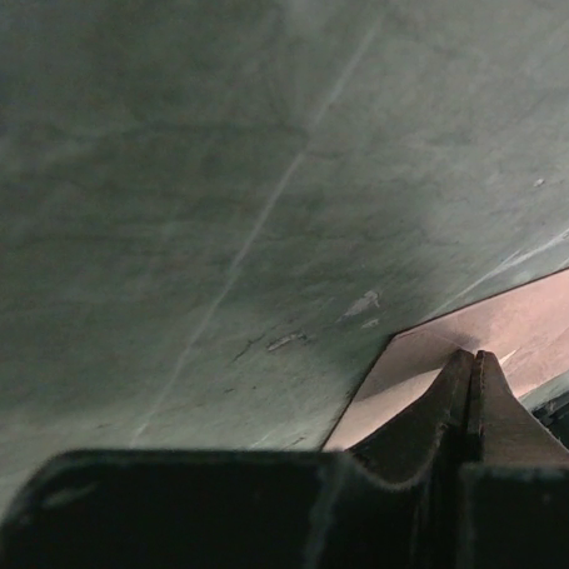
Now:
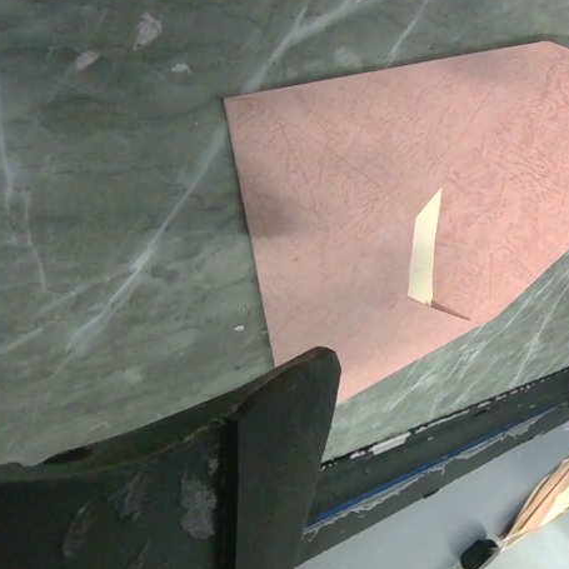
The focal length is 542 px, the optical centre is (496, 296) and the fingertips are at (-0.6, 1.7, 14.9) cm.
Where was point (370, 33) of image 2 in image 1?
[557, 254]
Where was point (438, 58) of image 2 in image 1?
out of view
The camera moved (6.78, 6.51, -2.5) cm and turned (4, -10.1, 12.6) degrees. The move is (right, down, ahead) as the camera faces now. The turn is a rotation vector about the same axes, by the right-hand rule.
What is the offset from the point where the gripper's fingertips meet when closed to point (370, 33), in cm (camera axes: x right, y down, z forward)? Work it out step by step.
In image 1: (557, 254)
Lens distortion: small
Corrected for the turn = (557, 254) rotated by (-4, 10.1, -12.6) degrees = (649, 268)
Shift in x = 649 - 370 = 279 px
Pixels from centre = 649 - 496 = 153 px
Depth = (focal length * move right - pixels from centre * move ahead) / shift = (542 * 6.78 - 153 * (-2.5)) / 279 = (3674.76 - (-382.5)) / 279 = 4057.26 / 279 = 14.5 cm
Right of the camera = (x - centre x) * depth / focal length = (370 - 496) * 14.5 / 542 = -3.4 cm
Down from the camera = (y - centre y) * depth / focal length = (33 - 296) * 14.5 / 542 = -7.0 cm
From the fingertips = (right, down, depth) - fingertips = (-3.4, -7.0, 14.5) - (-0.6, 1.7, 14.9) = (-2.8, -8.7, -0.4) cm
Between the fingers? no
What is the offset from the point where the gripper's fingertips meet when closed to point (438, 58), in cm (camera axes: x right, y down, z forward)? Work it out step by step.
In image 1: out of view, so can't triangulate
Depth by eye ≈ 16.7 cm
Right of the camera = (x - centre x) * depth / focal length = (438 - 496) * 16.7 / 542 = -1.8 cm
Down from the camera = (y - centre y) * depth / focal length = (58 - 296) * 16.7 / 542 = -7.3 cm
From the fingertips = (right, down, depth) - fingertips = (-1.8, -7.3, 16.7) - (-0.6, 1.7, 14.9) = (-1.2, -9.0, 1.8) cm
Between the fingers? no
